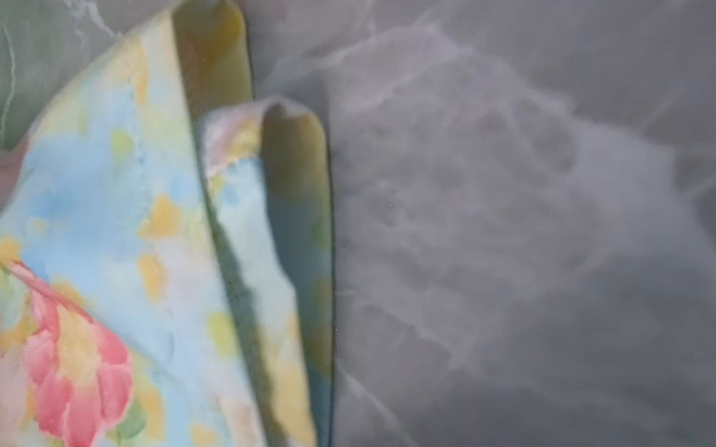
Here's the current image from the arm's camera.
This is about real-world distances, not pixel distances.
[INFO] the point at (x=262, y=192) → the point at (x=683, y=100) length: 5.8 centimeters.
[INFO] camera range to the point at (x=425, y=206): 8.6 centimeters.
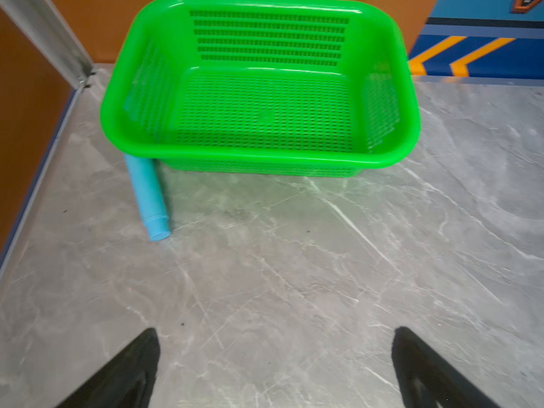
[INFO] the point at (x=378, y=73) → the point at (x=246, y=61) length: 22.0 centimeters.
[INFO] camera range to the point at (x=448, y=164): 36.8 centimeters.
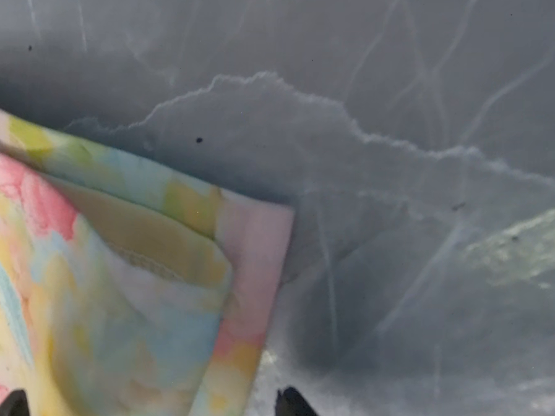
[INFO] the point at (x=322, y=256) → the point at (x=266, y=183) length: 2.1 centimeters.
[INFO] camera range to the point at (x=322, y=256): 10.8 centimeters.
